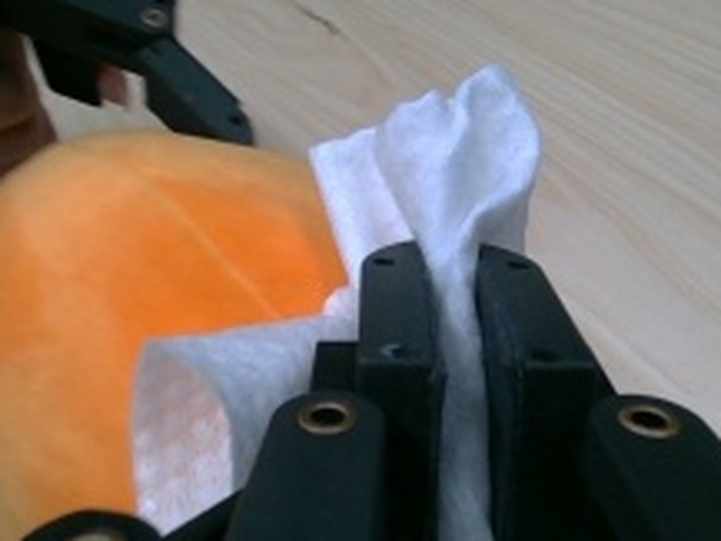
Of point (416, 472) and point (88, 489), which one is farther from the camera? -> In terms of distance to the camera, between point (88, 489) and point (416, 472) the larger belongs to point (88, 489).
Work out how far point (88, 489) is from point (613, 154). -> Measured in 3D, the distance from point (88, 489) to point (613, 154) is 233 mm.
Which is the far one, point (613, 154) or point (420, 516)? -> Ranking point (613, 154) and point (420, 516) by depth, the farther comes out as point (613, 154).
How far is point (652, 151) from where the picture was taken? -> The estimated depth of point (652, 151) from the camera is 270 mm.
which of point (191, 200) and point (450, 320) does the camera see from farther away -> Of point (191, 200) and point (450, 320), the one with the larger depth is point (191, 200).
How far apart are point (420, 516) and point (450, 320) in real space, point to point? -> A string stretched from point (420, 516) to point (450, 320) would measure 28 mm.
